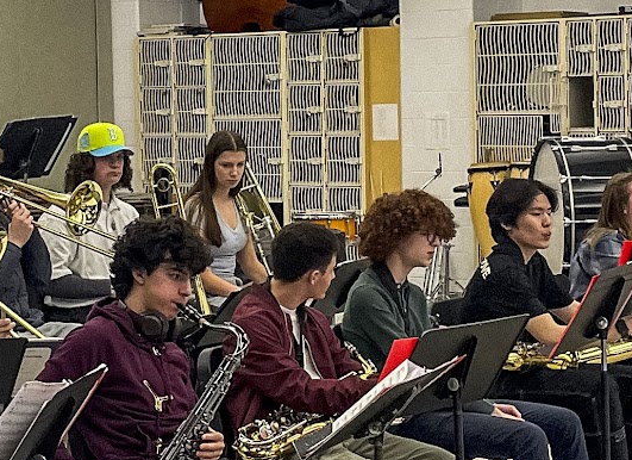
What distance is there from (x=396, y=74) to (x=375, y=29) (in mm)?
321

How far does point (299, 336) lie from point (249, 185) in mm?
2582

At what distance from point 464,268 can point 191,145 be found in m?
1.99

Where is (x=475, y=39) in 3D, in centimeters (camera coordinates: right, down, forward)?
(94, -112, 995)

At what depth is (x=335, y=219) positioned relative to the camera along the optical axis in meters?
9.79

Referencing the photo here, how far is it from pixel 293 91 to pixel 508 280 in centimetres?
572

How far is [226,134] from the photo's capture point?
6.31 meters

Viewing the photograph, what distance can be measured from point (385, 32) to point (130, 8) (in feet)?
5.91

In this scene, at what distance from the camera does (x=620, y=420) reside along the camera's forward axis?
4981mm

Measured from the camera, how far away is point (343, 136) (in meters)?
10.4

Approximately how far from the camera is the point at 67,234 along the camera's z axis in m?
5.84

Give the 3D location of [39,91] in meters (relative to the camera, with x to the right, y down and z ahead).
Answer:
(-1.77, -0.89, 10.58)

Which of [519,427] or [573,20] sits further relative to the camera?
[573,20]

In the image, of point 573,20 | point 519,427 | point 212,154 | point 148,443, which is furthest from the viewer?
point 573,20

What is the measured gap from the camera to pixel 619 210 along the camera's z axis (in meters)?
5.89

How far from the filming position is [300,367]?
163 inches

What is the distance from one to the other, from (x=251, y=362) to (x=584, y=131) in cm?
581

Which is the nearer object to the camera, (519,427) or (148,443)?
(148,443)

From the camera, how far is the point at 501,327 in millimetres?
4163

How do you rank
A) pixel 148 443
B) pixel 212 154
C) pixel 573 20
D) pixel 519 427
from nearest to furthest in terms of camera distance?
pixel 148 443
pixel 519 427
pixel 212 154
pixel 573 20

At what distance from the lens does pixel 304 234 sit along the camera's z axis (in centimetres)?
418

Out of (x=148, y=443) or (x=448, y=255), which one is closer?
(x=148, y=443)

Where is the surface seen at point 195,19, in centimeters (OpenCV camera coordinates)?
(-83, -145, 1154)
